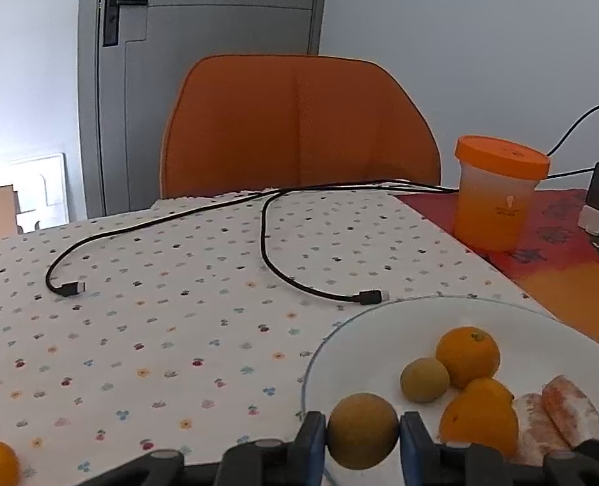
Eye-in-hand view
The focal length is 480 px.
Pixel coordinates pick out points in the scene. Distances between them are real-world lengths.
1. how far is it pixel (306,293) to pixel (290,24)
About 1559 millimetres
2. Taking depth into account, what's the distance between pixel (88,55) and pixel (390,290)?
About 1474 millimetres
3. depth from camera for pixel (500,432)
About 197 millimetres
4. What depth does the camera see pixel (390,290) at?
About 382 millimetres
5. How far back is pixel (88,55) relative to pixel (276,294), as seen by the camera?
About 1046 millimetres
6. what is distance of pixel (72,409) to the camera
About 246 millimetres
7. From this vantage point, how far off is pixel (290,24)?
About 1667 millimetres
